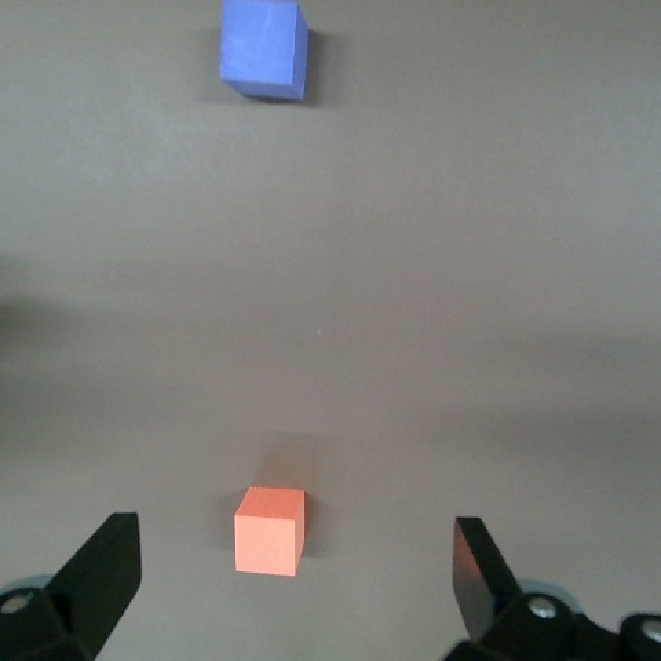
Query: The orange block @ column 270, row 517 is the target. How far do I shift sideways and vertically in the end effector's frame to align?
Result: 5.0 centimeters to the left and 16.0 centimeters down
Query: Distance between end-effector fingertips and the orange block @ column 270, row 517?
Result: approximately 37.7 centimeters
